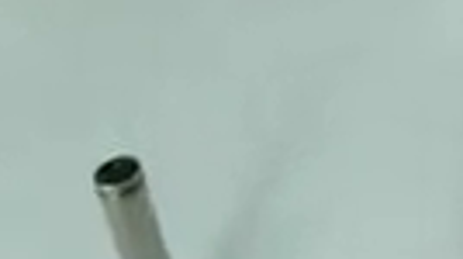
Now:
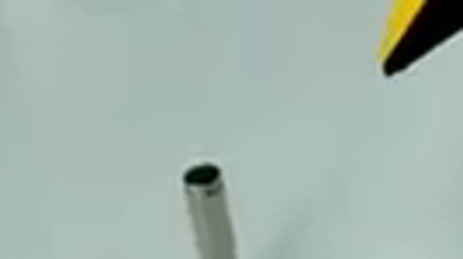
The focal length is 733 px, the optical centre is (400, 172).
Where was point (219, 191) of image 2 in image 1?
[139, 191]
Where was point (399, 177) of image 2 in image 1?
[369, 152]
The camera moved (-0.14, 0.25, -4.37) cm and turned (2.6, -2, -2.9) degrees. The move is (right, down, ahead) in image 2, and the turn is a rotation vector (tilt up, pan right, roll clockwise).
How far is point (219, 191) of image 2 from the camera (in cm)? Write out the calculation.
Same point in image 1: (139, 191)
Lens distortion: too large to triangulate
Depth by eye ≈ 20.6 cm
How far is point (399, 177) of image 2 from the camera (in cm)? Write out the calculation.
Same point in image 1: (369, 152)
Lens distortion: small
With the camera's turn undone = (369, 152) rotated by (-2.6, 2, 2.9) degrees = (395, 184)
Shift in y = 184 - 177 = 7 px, too small to triangulate
Depth by eye ≈ 30.4 cm
